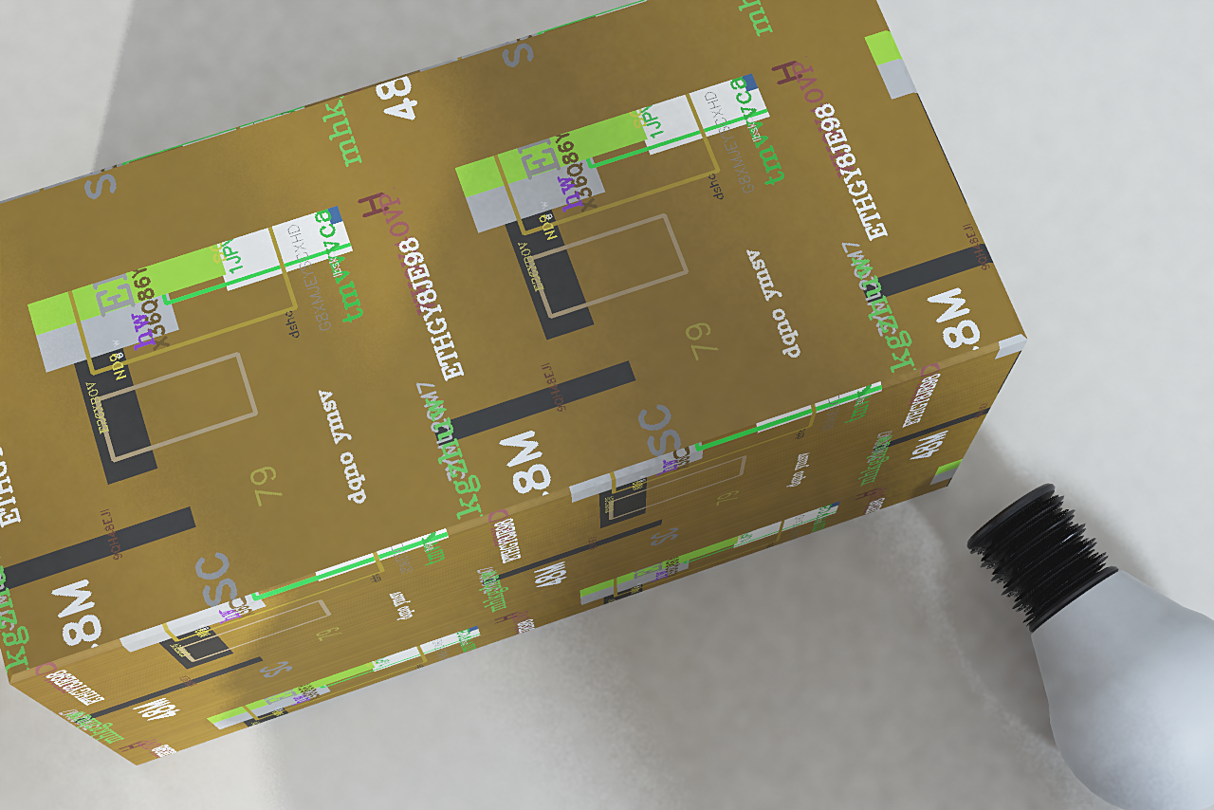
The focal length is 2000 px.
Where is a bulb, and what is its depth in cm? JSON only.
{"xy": [1109, 660], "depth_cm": 28.9}
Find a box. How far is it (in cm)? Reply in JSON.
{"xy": [474, 358], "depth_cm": 26.0}
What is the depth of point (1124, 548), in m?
0.323
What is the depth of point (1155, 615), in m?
0.292
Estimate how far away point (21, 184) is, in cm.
34.5
